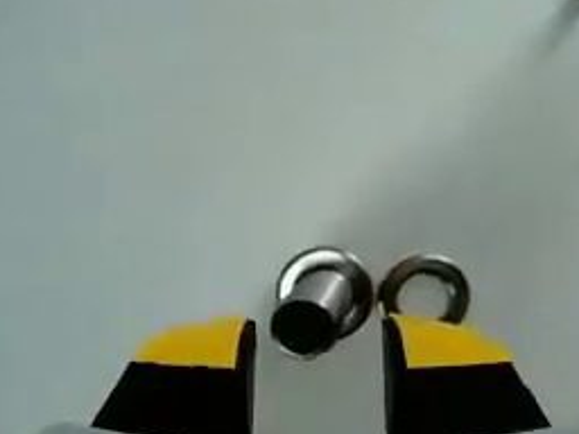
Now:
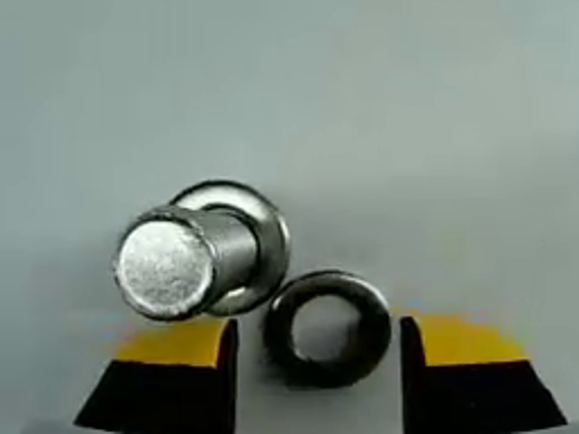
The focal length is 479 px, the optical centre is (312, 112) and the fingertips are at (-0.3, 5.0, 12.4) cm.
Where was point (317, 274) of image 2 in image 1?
[396, 268]
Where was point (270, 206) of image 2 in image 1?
[335, 250]
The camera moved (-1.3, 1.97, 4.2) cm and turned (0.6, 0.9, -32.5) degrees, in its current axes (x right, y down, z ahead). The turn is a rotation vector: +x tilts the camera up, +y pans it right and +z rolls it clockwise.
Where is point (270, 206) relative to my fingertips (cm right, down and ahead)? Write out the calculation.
In image 1: (335, 250)
Lens distortion: too large to triangulate
Depth by eye ≈ 13.6 cm
Right of the camera = (x - centre x) · depth / focal length = (270 - 312) · 13.6 / 479 = -1.2 cm
Down from the camera = (y - centre y) · depth / focal length = (206 - 112) · 13.6 / 479 = 2.7 cm
From the fingertips = (right, down, depth) - fingertips = (-1.2, 2.7, 13.6) - (-0.3, 5.0, 12.4) = (-0.9, -2.3, 1.2) cm
Between the fingers? no
